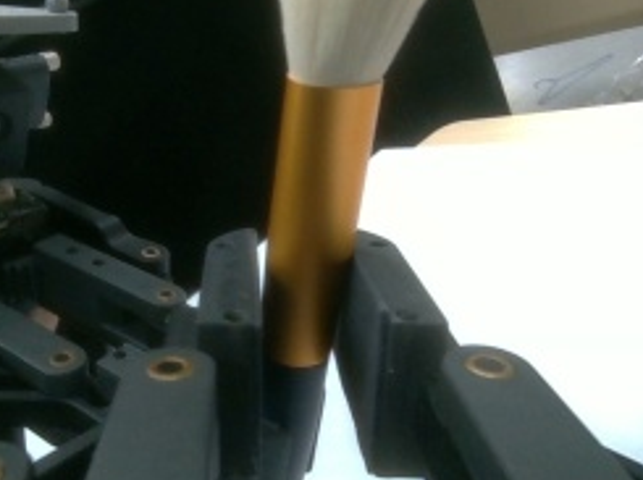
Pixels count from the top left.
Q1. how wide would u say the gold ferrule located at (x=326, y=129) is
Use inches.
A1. 0.5 in.

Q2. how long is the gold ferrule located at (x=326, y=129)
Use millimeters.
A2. 46 mm.

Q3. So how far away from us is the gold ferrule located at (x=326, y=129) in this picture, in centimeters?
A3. 8.4 cm.

